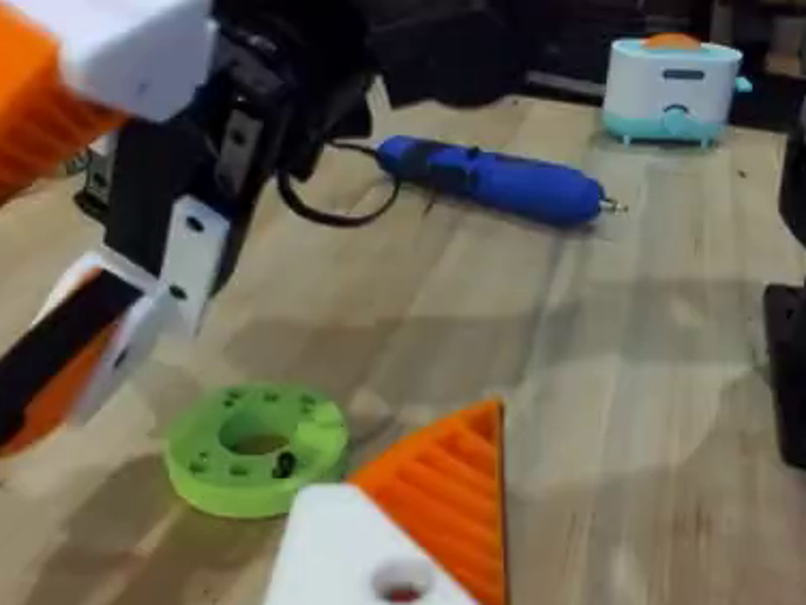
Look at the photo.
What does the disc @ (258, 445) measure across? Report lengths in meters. approximately 0.085 m
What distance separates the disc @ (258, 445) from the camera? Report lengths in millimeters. approximately 406 mm
